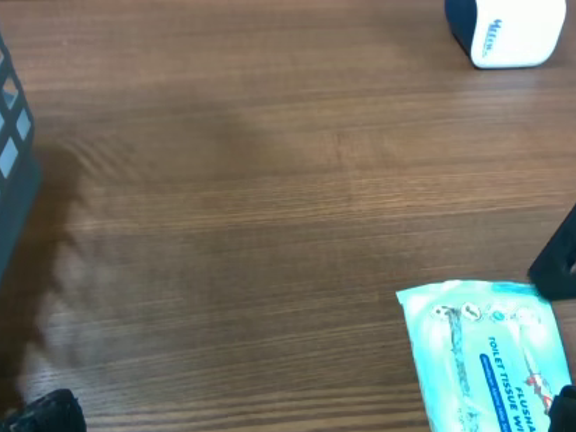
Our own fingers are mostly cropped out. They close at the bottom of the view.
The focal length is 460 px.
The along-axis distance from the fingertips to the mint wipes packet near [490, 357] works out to 10.3 centimeters.
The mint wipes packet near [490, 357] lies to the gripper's right.
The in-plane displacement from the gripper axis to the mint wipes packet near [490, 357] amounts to 8.3 centimeters right and 6.9 centimeters down.
